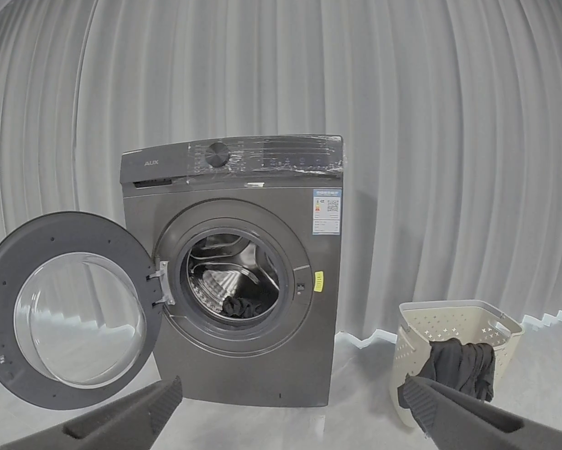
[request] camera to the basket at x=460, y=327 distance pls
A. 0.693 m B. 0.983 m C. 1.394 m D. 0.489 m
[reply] A. 0.693 m
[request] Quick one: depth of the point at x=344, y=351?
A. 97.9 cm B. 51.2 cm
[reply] A. 97.9 cm
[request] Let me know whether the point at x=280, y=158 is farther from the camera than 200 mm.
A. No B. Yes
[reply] B. Yes
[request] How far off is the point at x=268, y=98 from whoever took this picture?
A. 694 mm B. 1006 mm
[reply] B. 1006 mm
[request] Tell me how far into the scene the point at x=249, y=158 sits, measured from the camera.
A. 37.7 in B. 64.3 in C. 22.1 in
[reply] C. 22.1 in
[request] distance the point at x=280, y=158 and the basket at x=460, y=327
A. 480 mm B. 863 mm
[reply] B. 863 mm
